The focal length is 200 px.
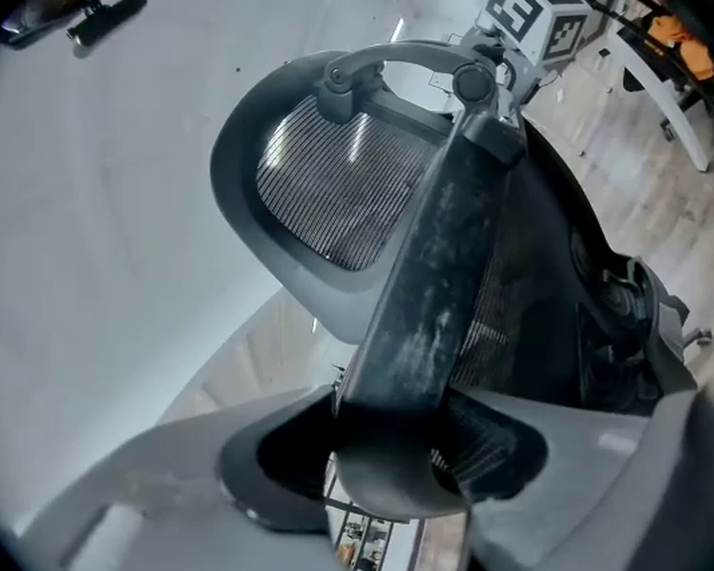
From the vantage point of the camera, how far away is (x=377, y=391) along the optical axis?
9.7cm

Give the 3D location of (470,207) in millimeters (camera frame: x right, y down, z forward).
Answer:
(64, -45, 100)

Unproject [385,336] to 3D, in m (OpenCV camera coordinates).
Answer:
(0.014, 0.026, 0.098)

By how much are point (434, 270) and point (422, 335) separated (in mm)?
34

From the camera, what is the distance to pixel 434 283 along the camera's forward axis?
0.323 feet

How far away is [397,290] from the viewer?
99 millimetres

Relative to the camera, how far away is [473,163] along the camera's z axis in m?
0.101

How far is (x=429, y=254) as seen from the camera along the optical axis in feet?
0.326

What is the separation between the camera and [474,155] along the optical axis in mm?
102

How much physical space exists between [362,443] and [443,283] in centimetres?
9.9

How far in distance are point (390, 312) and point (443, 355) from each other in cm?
3.7

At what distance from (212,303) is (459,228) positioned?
8.017 feet

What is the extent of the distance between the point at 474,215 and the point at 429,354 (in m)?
0.082

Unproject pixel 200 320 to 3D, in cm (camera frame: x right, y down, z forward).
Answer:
(-155.5, 35.1, 175.4)

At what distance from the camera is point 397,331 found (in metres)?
0.098

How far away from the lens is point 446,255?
99 mm

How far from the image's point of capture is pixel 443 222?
0.100 m
